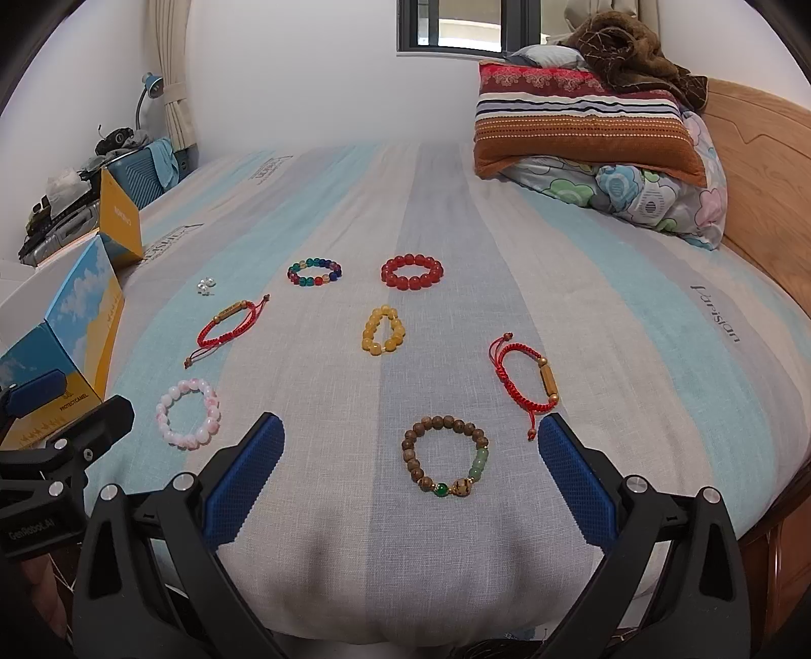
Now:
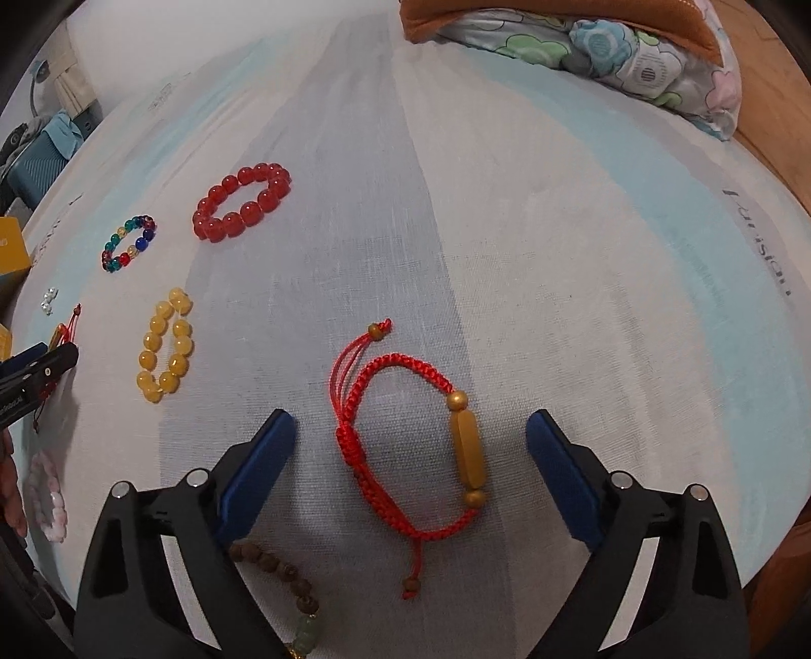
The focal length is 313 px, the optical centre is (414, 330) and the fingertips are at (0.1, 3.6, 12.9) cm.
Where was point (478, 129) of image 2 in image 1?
[537, 256]
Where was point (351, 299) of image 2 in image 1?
[491, 325]
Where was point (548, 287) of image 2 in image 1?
[576, 330]
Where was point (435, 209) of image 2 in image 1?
[523, 295]
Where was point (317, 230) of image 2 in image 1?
[467, 295]
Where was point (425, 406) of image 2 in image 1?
[529, 364]
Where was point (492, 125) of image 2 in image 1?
[545, 254]
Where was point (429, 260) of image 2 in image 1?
[523, 315]
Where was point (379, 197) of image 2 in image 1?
[494, 286]
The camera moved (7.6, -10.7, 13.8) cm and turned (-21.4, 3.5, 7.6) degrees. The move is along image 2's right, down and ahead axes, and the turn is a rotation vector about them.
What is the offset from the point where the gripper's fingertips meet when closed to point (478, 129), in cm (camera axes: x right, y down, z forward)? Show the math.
Match in image 1: (537, 256)
Lens distortion: too large to triangulate
Estimated depth ≈ 21.5 cm
Right of the camera ≈ 5.3 cm
Down from the camera ≈ -16.6 cm
From the fingertips = (right, down, depth) − fingertips = (5.3, -16.6, 21.5) − (0.1, 3.6, 12.9) = (5.2, -20.2, 8.6) cm
Would the fingertips close on that exact spot? no
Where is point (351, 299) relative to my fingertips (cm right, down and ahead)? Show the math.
Match in image 1: (491, 325)
Lens distortion: small
Without the rotation = (491, 325) rotated by (21.4, -3.5, -7.6) degrees = (467, 193)
Shift in x = 467 − 351 = 116 px
Pixels from centre = 467 − 414 = 53 px
Depth = (focal length × move right − pixels from centre × move ahead) / shift = (313 × 7.6 − 53 × 13.8) / 116 = (2378.8 − 731.4) / 116 = 1647.4 / 116 = 14.2 cm
Right of the camera = (x − centre x) × depth / focal length = (351 − 414) × 14.2 / 313 = -2.9 cm
Down from the camera = (y − centre y) × depth / focal length = (299 − 330) × 14.2 / 313 = -1.4 cm
From the fingertips = (right, down, depth) − fingertips = (-2.9, -1.4, 14.2) − (0.1, 3.6, 12.9) = (-3.0, -5.0, 1.3) cm
Would the fingertips close on that exact spot? no
